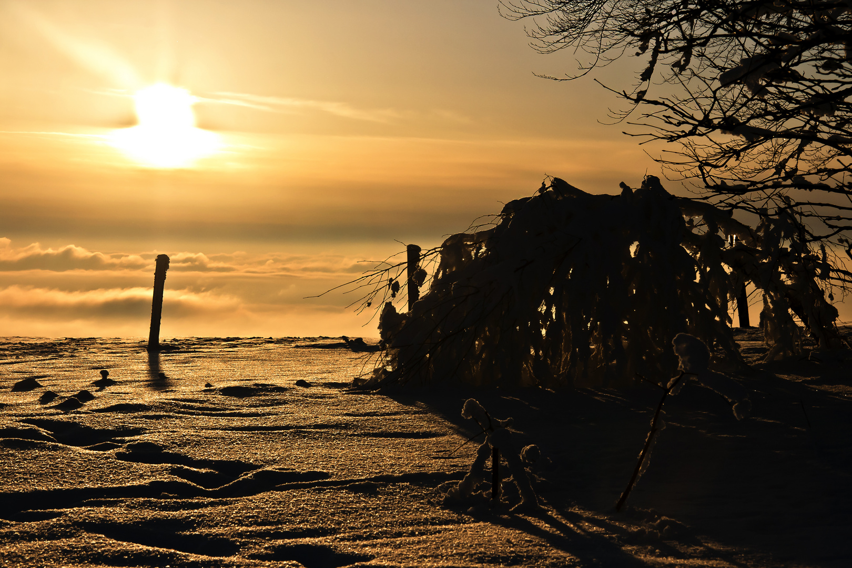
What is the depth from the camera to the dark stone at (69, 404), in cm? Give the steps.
Edges: (52, 407), (80, 401)
Physical size across the line of sight ≈ 26.3 cm
Size in pixels = √((80 − 52)² + (407 − 401)²) = 29 px
Focal length ≈ 650 px
Distance from the camera = focal length × physical size / size in pixels = 650 × 26.3 / 29 = 589.5 cm
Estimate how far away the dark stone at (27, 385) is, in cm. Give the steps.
Edges: (12, 390), (39, 383)
Physical size across the line of sight ≈ 29.4 cm
Size in pixels = √((39 − 12)² + (390 − 383)²) = 28 px
Distance from the camera = focal length × physical size / size in pixels = 650 × 29.4 / 28 = 682.5 cm
